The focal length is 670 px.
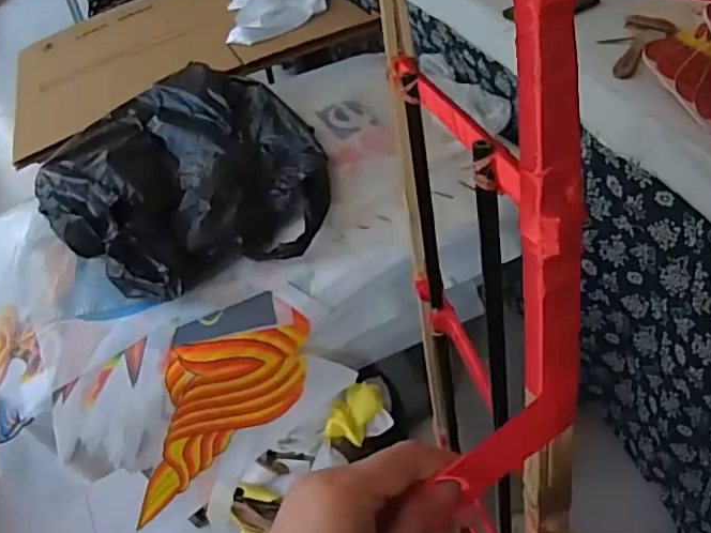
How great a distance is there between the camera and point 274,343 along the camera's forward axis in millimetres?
890

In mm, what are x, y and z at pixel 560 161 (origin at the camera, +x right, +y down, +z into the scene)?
(77, -40, 240)

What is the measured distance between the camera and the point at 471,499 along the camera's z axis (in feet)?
1.003

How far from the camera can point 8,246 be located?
1.080 m

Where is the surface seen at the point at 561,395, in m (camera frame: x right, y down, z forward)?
(0.097, 0.061, 0.299)

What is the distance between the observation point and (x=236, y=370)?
34.86 inches

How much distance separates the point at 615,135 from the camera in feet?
2.631

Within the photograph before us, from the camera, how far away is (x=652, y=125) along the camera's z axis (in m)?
0.738

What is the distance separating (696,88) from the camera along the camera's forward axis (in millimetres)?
693

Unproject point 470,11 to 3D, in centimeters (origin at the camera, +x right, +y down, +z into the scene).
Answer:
(17.8, -41.0, 99.4)

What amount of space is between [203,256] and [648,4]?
2.530ft

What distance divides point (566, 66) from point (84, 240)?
855mm

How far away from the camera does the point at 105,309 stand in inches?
35.68

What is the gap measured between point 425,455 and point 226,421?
2.264 ft

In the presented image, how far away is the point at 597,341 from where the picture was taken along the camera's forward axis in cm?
109.3
